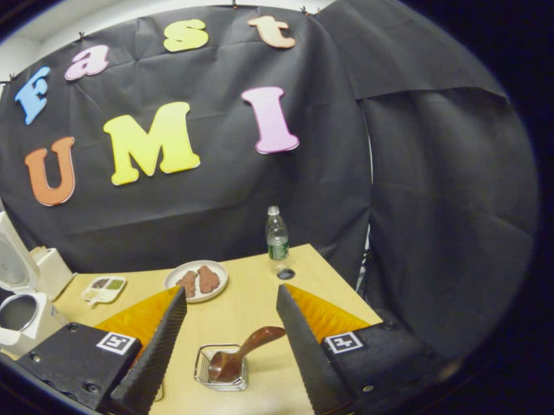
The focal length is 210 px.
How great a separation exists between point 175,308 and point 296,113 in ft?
2.763

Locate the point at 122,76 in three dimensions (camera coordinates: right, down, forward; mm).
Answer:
(-592, -644, 507)

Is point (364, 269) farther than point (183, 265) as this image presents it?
Yes

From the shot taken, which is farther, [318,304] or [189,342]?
[189,342]

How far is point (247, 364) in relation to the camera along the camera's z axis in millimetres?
281

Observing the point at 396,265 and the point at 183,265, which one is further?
the point at 396,265

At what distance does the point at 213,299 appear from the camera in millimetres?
482

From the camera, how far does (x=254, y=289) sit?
0.520 m

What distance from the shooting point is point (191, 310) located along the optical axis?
43.6 centimetres

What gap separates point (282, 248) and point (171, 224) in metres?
0.430

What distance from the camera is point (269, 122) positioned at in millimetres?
740

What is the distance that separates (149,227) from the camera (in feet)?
2.187

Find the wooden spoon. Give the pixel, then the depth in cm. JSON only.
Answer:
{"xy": [240, 354], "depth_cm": 21.6}

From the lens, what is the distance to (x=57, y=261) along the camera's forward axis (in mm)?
411

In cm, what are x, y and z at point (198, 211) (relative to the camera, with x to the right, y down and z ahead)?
(-28.5, 1.8, 71.8)

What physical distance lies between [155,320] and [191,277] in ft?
1.838

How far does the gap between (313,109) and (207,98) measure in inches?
17.10

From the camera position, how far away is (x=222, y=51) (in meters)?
0.639

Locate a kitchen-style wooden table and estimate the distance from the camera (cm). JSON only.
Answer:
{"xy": [234, 307], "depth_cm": 45.5}

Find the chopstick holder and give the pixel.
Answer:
(241,384)
